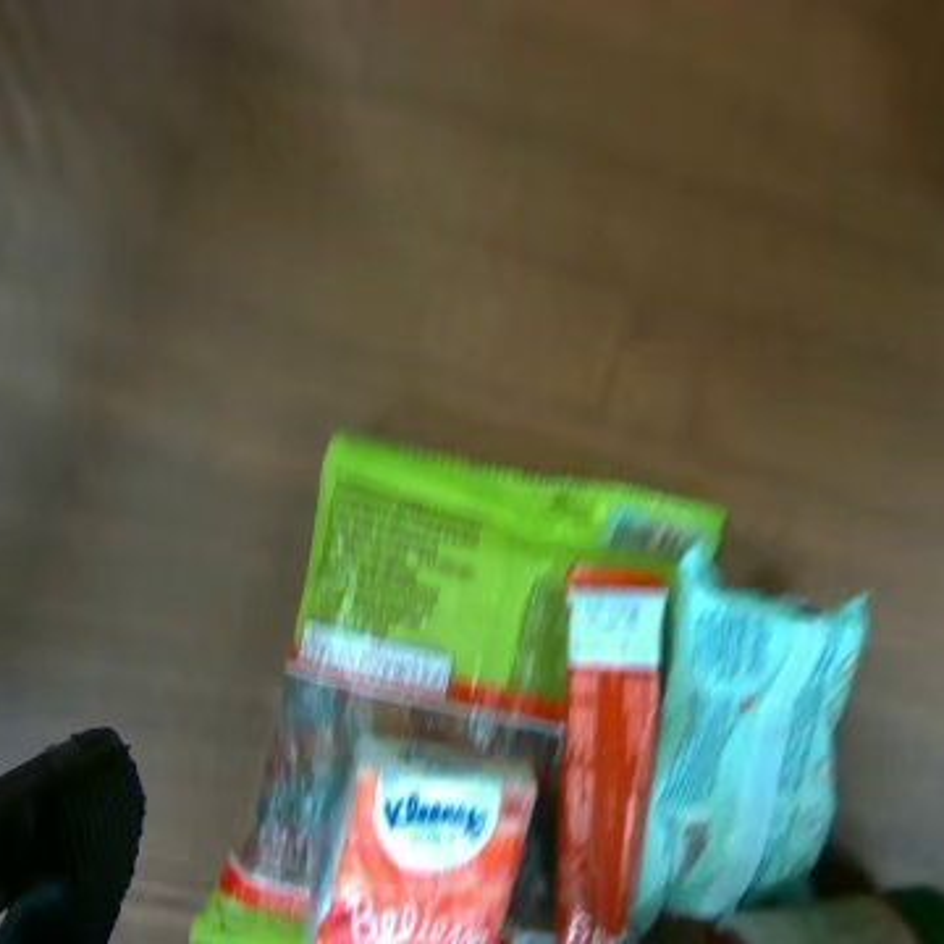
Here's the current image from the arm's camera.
- If you cut the photo vertically between the green packet near (452, 538) and the red packet near (614, 599), would the red packet near (614, 599) be on the right-hand piece?
= yes
- From the camera's view, which side of the red packet near (614, 599) faces away from the green packet near (452, 538), right or left, so a sideways reach there won't hit the green packet near (452, 538)?
= right
